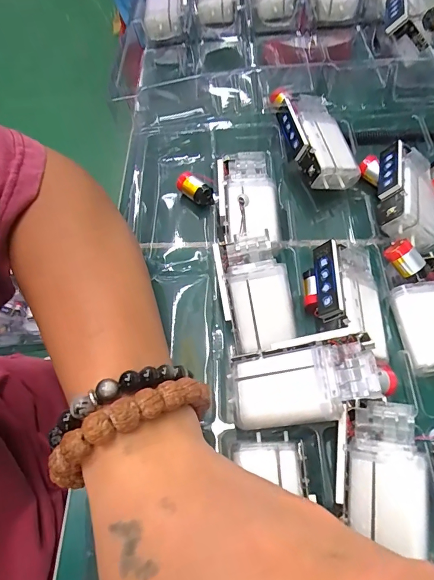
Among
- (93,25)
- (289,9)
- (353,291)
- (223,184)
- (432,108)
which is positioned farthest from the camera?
(289,9)

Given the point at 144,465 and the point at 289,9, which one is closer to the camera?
the point at 144,465

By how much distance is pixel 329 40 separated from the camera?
360 millimetres

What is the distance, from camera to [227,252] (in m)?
0.24

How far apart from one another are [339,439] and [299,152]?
0.641 feet

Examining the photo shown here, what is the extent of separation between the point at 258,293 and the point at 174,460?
116 millimetres

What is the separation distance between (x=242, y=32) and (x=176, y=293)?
0.26 m

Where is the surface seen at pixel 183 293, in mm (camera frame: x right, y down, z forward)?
(-25, 3, 285)

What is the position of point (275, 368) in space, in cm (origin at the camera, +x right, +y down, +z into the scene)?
(3.2, 4.3, 21.1)

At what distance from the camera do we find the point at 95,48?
22.0 centimetres

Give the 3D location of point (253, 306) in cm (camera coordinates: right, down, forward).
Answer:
(2.3, 1.0, 23.6)

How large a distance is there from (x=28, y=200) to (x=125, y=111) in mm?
144

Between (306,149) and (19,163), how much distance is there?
190 mm

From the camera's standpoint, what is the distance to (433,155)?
0.976ft

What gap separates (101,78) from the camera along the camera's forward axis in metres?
0.27

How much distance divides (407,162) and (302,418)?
0.630ft

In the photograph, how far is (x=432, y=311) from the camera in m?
0.24

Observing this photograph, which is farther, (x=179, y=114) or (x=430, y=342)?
(x=179, y=114)

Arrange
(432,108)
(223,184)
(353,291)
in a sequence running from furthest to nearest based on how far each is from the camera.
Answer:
1. (432,108)
2. (223,184)
3. (353,291)

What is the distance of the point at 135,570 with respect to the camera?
0.12m

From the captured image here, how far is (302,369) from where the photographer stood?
0.20 meters

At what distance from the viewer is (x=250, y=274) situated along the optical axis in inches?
9.28
